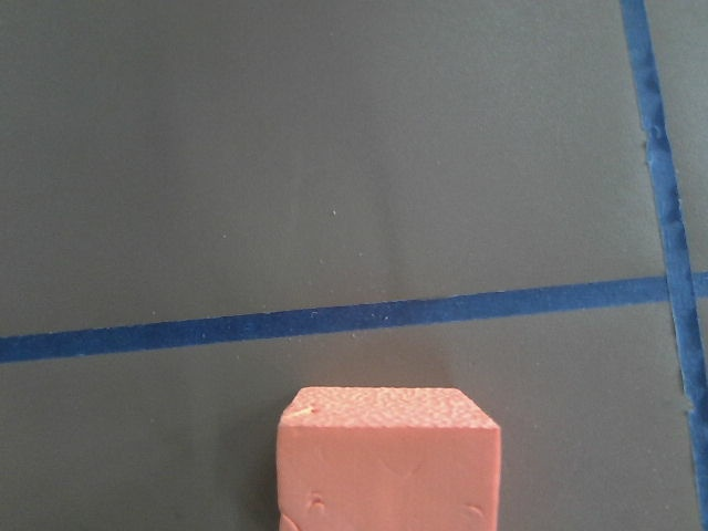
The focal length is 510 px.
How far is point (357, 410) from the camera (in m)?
0.152
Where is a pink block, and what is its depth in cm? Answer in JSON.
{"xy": [384, 458], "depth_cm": 13.3}
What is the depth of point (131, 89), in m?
0.204
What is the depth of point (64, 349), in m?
0.196
